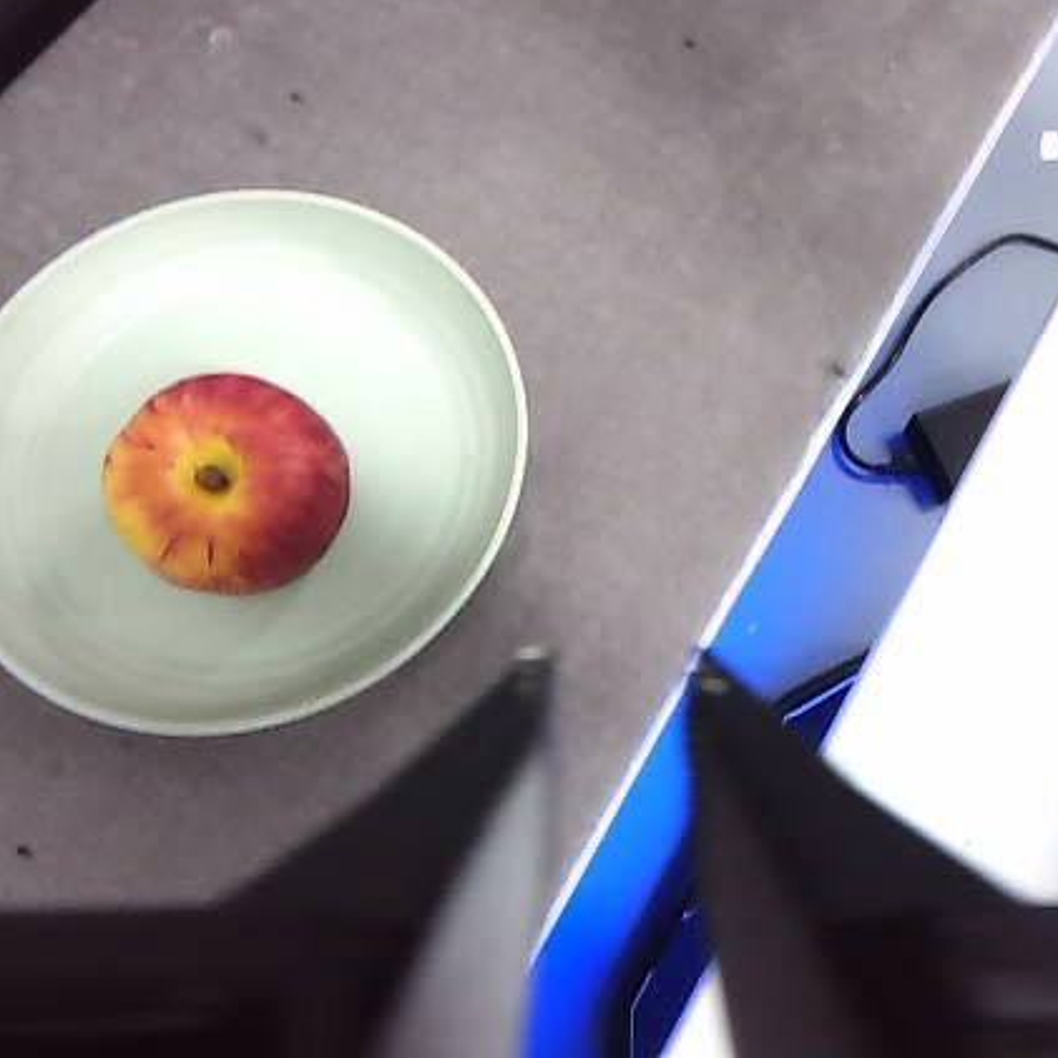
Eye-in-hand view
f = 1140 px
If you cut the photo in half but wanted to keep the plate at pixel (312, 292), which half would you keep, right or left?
left
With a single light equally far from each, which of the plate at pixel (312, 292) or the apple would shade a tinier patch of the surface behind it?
the apple
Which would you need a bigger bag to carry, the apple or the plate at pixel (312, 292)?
the plate
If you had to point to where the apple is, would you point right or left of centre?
left
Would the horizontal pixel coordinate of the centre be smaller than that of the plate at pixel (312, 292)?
no
